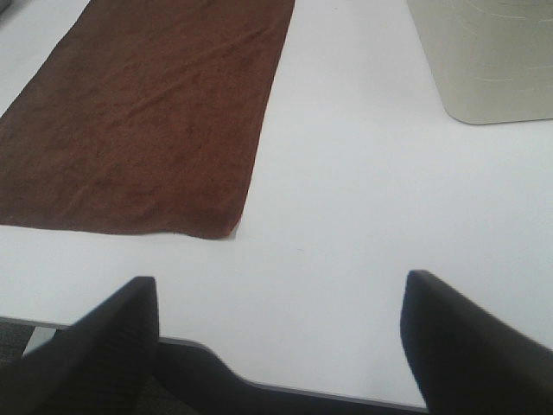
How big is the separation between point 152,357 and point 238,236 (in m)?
0.29

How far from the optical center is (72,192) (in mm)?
455

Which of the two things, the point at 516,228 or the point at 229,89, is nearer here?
the point at 516,228

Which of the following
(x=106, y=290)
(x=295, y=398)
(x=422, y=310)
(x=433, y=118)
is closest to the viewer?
(x=422, y=310)

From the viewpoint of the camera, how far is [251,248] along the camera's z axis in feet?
1.31

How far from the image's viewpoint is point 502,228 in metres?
0.39

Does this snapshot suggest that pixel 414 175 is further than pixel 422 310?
Yes

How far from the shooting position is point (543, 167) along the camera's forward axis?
426 mm

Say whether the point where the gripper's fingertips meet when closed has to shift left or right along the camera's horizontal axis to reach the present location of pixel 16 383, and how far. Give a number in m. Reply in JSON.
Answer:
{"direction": "left", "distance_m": 0.042}

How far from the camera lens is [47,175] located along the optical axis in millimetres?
470

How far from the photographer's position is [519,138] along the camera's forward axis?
17.70 inches

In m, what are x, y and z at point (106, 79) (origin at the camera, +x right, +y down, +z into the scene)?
(-0.217, -0.145, 0.557)

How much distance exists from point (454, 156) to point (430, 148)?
24 mm

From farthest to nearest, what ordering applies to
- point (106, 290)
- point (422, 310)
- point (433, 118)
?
point (433, 118), point (106, 290), point (422, 310)

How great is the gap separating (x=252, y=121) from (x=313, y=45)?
0.15m

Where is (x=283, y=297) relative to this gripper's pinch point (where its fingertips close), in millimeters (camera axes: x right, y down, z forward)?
(6, 59, 250)

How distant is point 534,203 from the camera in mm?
403

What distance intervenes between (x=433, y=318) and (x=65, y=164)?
466mm

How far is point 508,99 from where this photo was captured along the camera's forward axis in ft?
1.41

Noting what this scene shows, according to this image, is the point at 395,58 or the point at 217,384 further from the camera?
the point at 395,58

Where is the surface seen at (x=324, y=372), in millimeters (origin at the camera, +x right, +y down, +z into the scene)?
(37, 138, 334)

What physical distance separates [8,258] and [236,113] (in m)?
0.27

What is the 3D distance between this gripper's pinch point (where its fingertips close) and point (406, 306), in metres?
0.04

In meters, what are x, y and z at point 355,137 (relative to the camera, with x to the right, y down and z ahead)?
(0.086, -0.060, 0.469)

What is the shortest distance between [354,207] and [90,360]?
0.35 meters

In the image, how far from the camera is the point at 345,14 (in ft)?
1.97

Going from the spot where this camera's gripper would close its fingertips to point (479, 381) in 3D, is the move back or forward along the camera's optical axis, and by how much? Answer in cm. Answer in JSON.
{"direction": "back", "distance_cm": 4.0}
